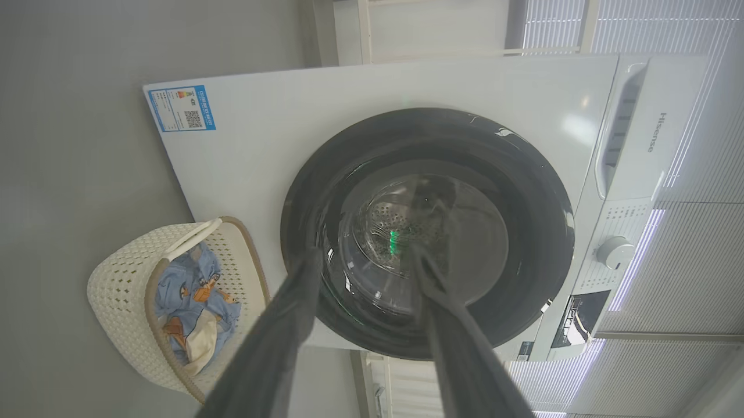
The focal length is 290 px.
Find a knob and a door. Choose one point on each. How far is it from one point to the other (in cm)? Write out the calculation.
Knob: pixel (613, 252), depth ≈ 45.7 cm
Door: pixel (523, 173), depth ≈ 39.3 cm
Offset in the image plane ≈ 21.8 cm
Depth offset = 45.7 - 39.3 = 6.4 cm
Total distance = sqrt(offset in the image plane^2 + depth offset^2) = sqrt(21.8^2 + 6.4^2) = 22.7 cm
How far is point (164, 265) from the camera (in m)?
0.357
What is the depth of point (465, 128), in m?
0.376
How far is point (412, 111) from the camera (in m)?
0.380
